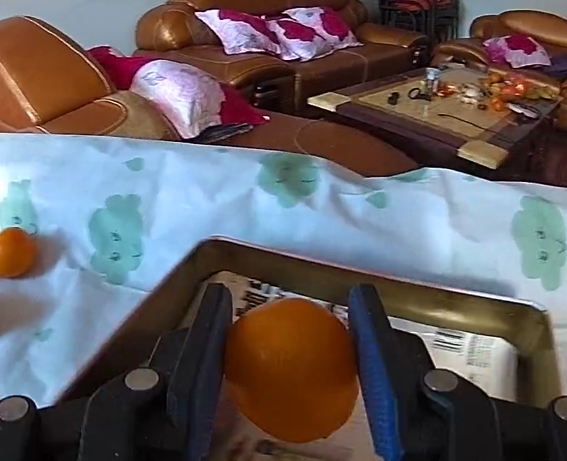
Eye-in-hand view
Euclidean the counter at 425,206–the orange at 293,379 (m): 0.196
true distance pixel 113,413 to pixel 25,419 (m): 0.018
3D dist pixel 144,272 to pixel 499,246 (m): 0.232
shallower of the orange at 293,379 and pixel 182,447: pixel 182,447
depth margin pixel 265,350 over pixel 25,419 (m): 0.039
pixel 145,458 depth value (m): 0.067
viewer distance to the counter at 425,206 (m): 0.270
